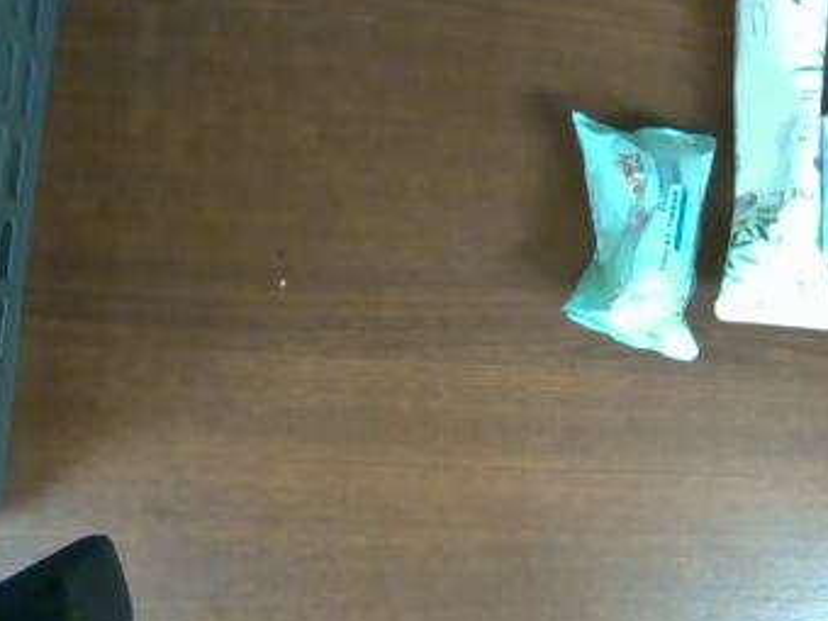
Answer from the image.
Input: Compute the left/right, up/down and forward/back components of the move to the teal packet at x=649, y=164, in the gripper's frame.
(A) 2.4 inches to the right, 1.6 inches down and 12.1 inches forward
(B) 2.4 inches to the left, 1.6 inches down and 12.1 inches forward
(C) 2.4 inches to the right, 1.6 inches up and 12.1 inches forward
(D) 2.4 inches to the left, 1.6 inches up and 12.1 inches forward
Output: (A) 2.4 inches to the right, 1.6 inches down and 12.1 inches forward
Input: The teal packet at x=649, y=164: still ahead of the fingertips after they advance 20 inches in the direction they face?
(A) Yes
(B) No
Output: (B) No
